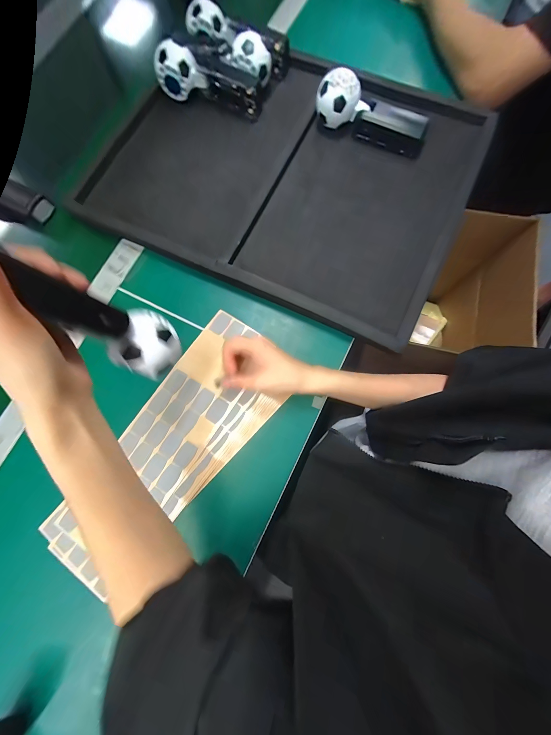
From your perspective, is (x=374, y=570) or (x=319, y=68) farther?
(x=319, y=68)

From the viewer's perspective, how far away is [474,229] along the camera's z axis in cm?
62.1

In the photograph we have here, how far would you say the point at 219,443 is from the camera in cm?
34.2

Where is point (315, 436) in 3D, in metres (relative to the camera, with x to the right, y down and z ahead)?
(0.083, 0.143, 0.551)

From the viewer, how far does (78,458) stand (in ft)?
0.602

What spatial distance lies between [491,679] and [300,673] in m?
0.077

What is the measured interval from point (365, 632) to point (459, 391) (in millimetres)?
194

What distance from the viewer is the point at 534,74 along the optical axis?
0.377 metres

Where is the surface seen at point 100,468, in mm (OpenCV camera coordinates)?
(-127, 74, 193)

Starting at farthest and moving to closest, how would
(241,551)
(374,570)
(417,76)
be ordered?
(417,76)
(241,551)
(374,570)

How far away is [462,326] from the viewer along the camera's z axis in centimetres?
92.9

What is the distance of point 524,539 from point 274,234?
420 mm

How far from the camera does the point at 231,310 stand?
39.5 cm

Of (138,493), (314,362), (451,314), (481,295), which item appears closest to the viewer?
(138,493)

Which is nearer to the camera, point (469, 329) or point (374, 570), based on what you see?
point (374, 570)

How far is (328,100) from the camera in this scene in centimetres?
38.4

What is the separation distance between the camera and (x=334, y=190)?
0.405 m

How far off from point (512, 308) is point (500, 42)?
2.297 ft

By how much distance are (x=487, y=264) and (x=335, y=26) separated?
0.677m

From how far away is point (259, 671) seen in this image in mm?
132

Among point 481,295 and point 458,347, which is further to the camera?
point 458,347

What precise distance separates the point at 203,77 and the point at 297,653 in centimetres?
67.4

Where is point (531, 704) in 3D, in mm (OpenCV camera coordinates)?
(89, 117, 92)
